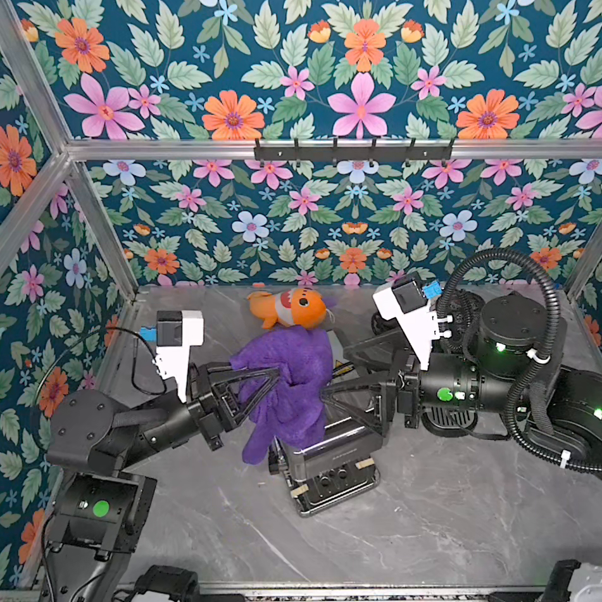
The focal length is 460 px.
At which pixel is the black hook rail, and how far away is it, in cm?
(413, 152), 93.3 cm
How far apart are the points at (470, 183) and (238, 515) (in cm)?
84.5
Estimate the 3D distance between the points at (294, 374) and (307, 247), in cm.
69.5
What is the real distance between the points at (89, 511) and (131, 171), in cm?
78.4
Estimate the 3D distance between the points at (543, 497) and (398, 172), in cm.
72.1
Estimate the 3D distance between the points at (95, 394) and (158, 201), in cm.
73.6
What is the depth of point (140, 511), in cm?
47.3
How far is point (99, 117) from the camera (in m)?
0.91
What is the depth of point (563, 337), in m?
0.38
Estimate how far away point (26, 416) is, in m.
0.87
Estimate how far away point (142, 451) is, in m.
0.49
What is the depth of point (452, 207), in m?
1.08
